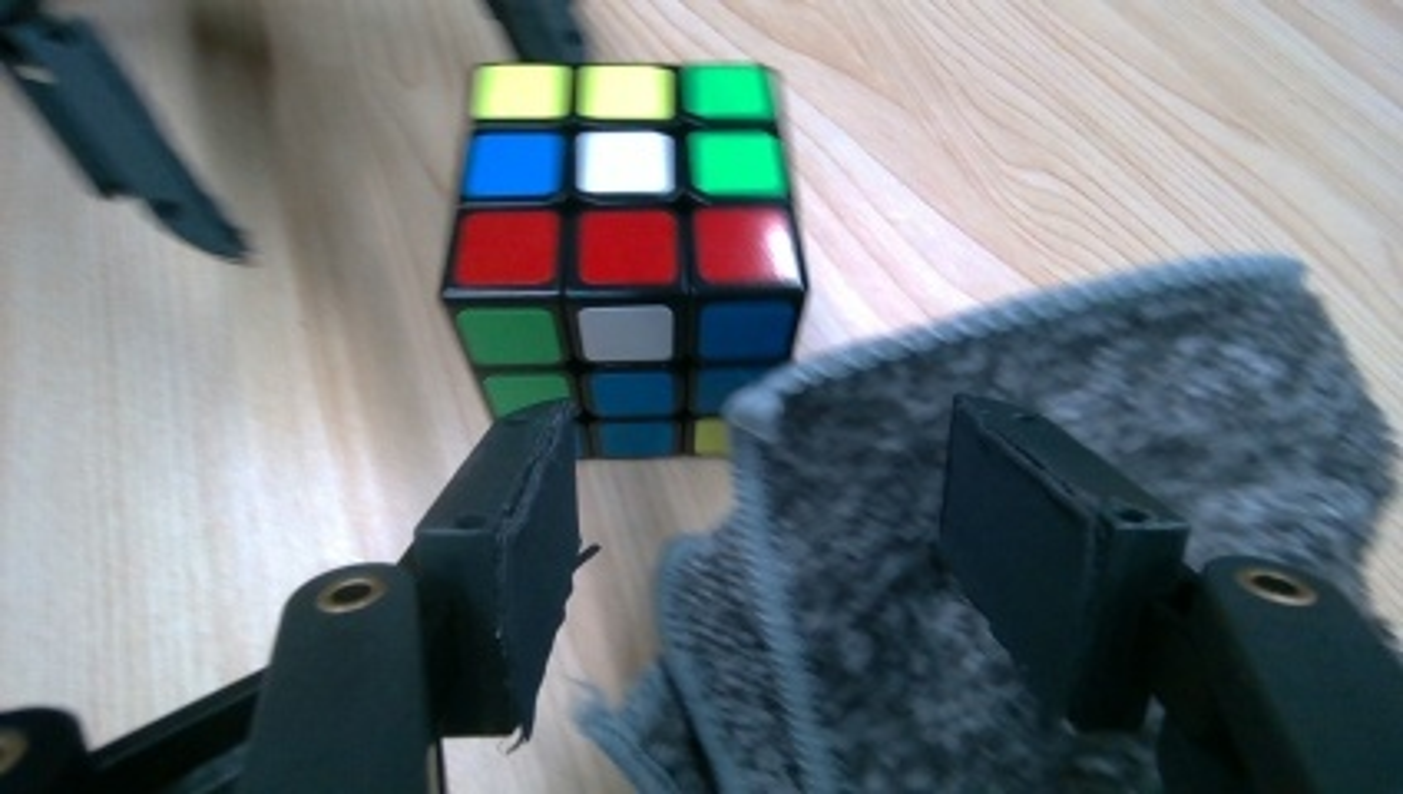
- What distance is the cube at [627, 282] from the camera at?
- 0.099 metres
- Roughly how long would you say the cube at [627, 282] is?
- 0.076 metres
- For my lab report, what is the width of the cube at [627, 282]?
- 0.048 metres
